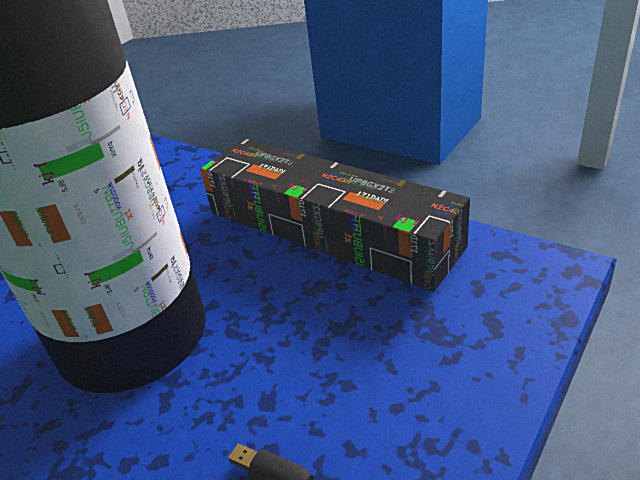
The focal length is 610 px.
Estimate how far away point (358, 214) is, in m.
0.358
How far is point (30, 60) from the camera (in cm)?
21.9
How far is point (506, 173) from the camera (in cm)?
161.4
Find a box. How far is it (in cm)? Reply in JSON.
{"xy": [341, 210], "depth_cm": 36.3}
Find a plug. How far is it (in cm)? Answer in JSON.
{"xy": [267, 465], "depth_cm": 26.5}
